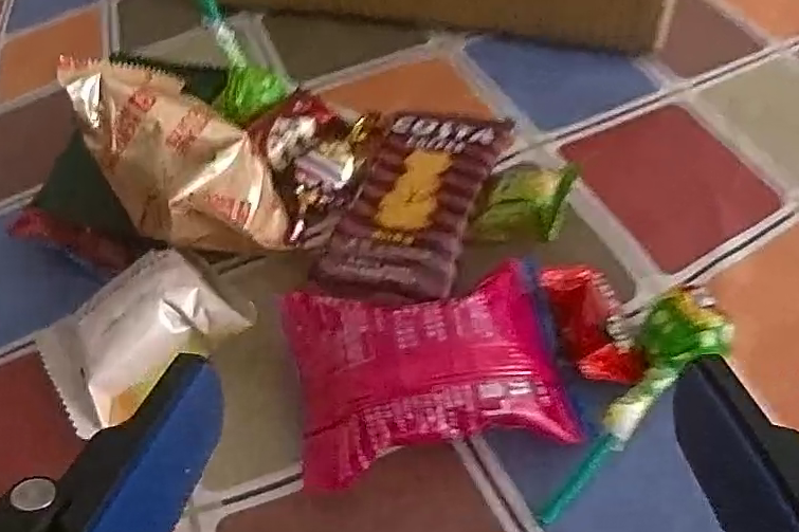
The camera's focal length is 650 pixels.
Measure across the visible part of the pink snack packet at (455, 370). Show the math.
True size: about 6.5 cm
Endpoints: (302, 391), (552, 357)
Size in the image = sqrt((552 - 302)^2 + (391 - 357)^2) = 252 px
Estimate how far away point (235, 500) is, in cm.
14.6
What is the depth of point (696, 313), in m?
0.16
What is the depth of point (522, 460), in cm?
15.6
